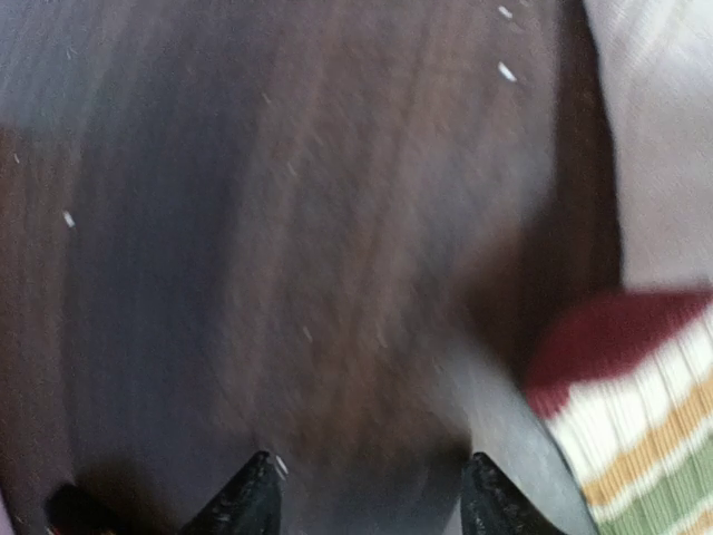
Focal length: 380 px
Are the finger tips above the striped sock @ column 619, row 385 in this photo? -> no
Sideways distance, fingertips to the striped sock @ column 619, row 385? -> right 0.069m
